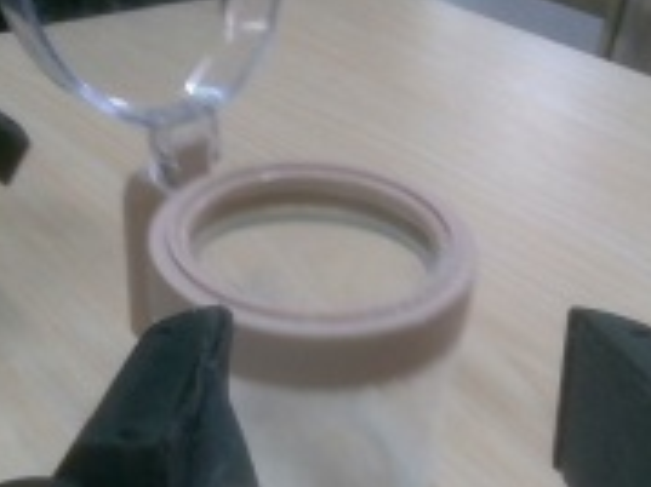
- How far is the spot at pixel (354, 274) from where the picture was taken? [millimeters] Tell me briefly.
- The depth is 209mm.
- Is the spot at pixel (540, 103) out past 200mm from the camera? Yes or no?
- yes
- Is the distance from the camera to the spot at pixel (576, 278) greater than the distance to the jar located at (325, 405)? Yes or no?
- yes
- Estimate the distance between the camera and the spot at pixel (434, 383). [millimeters] Tell me briefly.
- Somewhere near 190mm.
- How far does the camera sit from the spot at pixel (245, 310)? [millimeters] Tell me briefly.
- Approximately 167mm.
- How far off is the spot at pixel (376, 190) from whoever took this picture? [millimeters] Tell me briefly.
- The spot at pixel (376, 190) sits about 217mm away.
- So is the spot at pixel (256, 339) further from the camera than 70mm, would you say? Yes or no?
- yes
- I'd like to know the distance between the spot at pixel (376, 190) and the jar located at (325, 405). [millimeters] Tell me briefly.
- Approximately 68mm.
